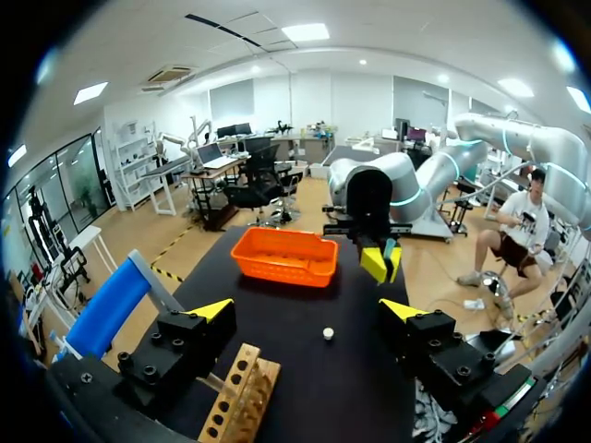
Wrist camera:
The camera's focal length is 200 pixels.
Query: Estimate the distance between the camera and pixel (x=313, y=70). In cm, please. Leave out the unit.
Result: 358
Query: What depth does the camera see pixel (x=311, y=69) at? In cm, please. Leave out the unit.
Result: 358
Query: quick q: pixel (x=294, y=65) under 500 cm from the cam?
Result: yep
Query: Measure how much further back pixel (x=336, y=106) is relative to pixel (x=199, y=263). In cm, please. Leave out the unit.
Result: 340
Query: Does the camera see pixel (x=319, y=267) at a greater distance than pixel (x=207, y=188)?
Result: nope
